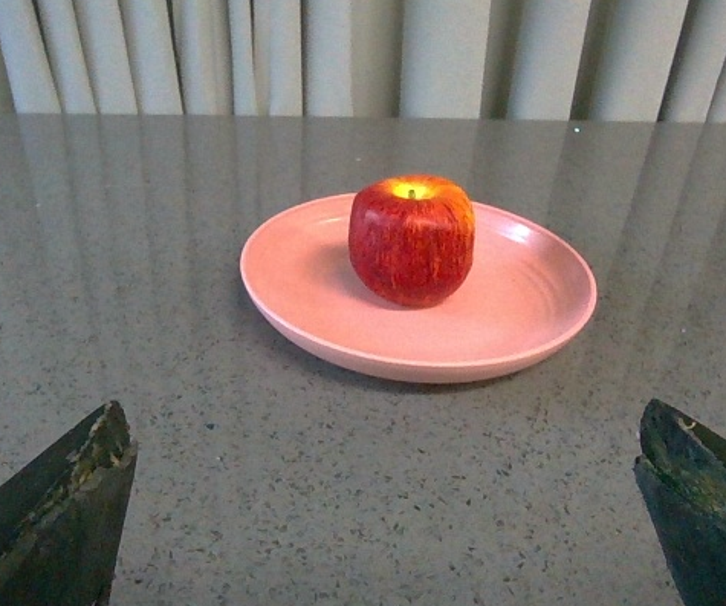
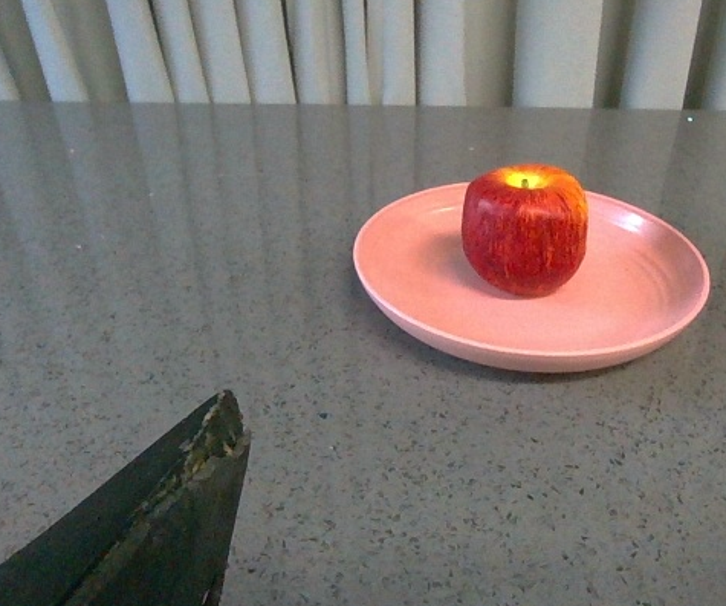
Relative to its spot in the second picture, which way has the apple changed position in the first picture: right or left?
Left.
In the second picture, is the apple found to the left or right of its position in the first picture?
Right.
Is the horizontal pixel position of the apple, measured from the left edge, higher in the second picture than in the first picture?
Yes.
